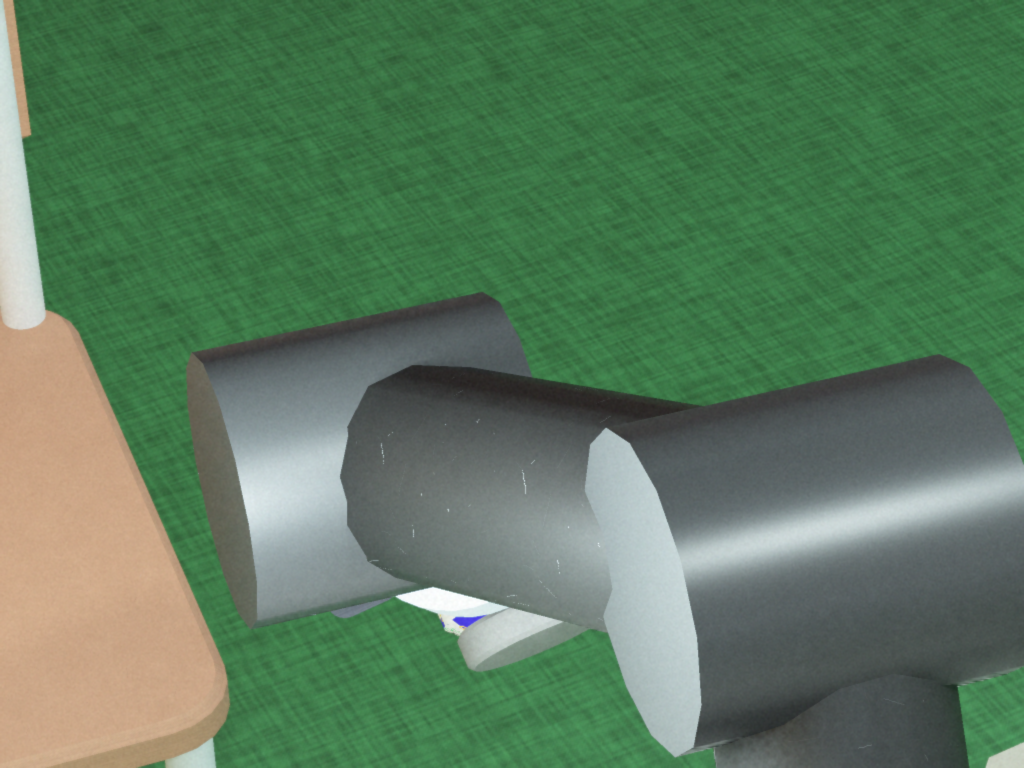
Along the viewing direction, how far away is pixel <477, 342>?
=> 1.01 m
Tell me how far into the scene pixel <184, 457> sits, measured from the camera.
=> 2.60 m
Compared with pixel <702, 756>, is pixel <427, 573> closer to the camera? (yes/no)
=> Yes
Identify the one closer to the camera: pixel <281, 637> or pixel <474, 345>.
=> Pixel <474, 345>
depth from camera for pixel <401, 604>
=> 2.45 m
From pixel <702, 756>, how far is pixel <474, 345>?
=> 1.35 m
